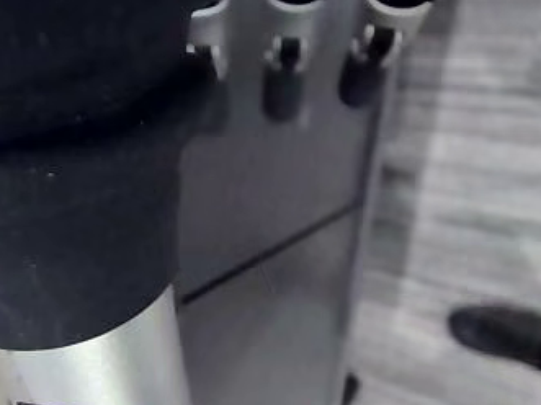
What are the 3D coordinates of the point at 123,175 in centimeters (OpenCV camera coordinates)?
(-1.8, -0.3, 5.9)

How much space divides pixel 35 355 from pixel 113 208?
0.025 m

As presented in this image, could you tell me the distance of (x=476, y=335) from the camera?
659 millimetres

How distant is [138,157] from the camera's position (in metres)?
0.060

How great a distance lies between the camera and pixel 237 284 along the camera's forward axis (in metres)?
0.315

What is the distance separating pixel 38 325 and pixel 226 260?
0.231m

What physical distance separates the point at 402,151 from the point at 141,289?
2.039 ft

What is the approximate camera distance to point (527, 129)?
0.588 m

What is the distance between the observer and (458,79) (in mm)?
610

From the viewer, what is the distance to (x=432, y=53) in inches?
24.28

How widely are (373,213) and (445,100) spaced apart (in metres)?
0.176

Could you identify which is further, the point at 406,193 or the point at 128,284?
the point at 406,193

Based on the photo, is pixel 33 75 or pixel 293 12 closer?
pixel 33 75

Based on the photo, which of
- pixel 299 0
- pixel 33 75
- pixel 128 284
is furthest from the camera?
pixel 299 0

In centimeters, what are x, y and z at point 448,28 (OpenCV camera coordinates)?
(21.5, -21.2, 60.3)

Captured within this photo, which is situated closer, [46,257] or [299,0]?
[46,257]

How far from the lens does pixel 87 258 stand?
0.063 meters

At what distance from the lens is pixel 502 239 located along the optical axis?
623 millimetres

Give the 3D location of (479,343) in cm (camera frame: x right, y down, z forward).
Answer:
(26.8, 18.2, 65.9)

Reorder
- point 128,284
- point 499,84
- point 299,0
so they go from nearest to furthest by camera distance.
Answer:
point 128,284
point 299,0
point 499,84

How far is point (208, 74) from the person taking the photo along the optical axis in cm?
7.3
